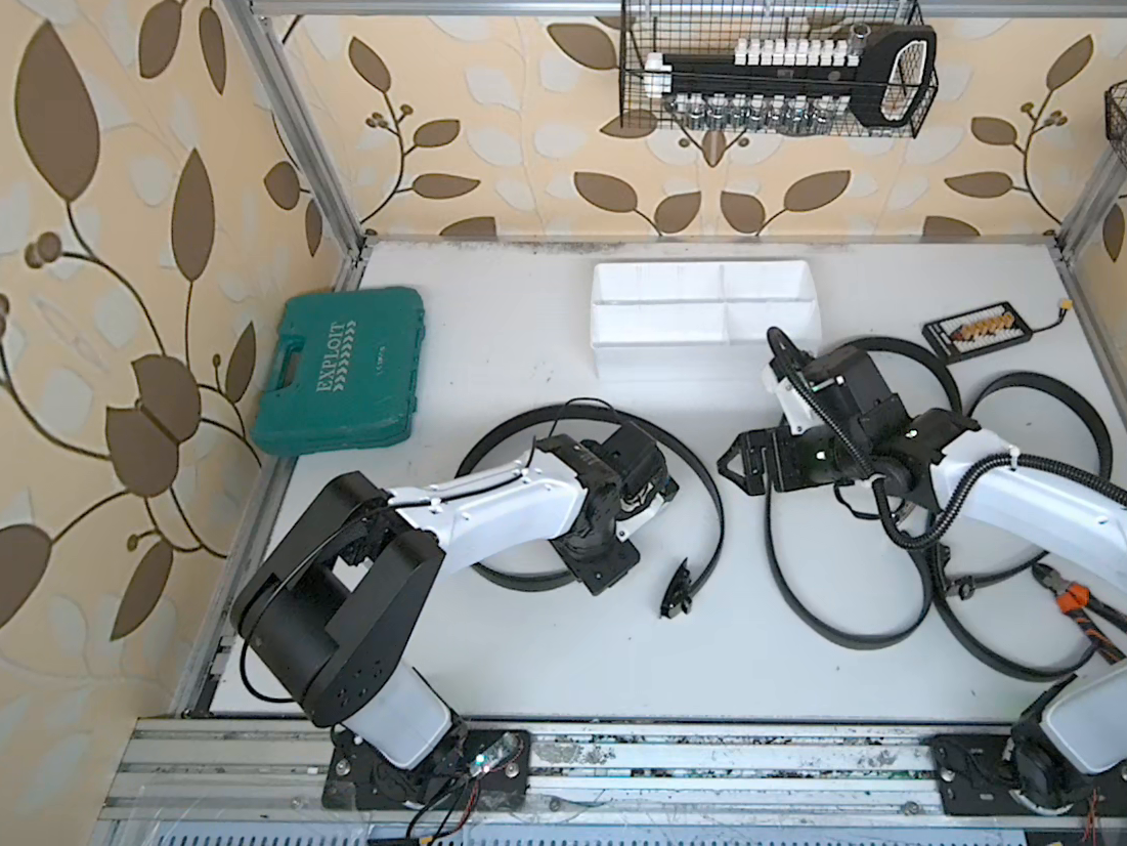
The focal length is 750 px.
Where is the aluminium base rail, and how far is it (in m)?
(257, 774), 0.768 m
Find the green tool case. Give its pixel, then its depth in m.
(347, 366), 1.009 m
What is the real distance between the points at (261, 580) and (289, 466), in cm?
57.9
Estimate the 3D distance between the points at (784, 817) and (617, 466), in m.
0.378
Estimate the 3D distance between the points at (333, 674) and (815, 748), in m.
0.542
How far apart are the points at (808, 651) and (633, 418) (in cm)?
34.9
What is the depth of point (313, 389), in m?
0.993
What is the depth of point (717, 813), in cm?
73.8
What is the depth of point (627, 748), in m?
0.776
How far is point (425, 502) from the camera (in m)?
0.511
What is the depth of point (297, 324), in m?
1.059
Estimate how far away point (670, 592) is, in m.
0.837
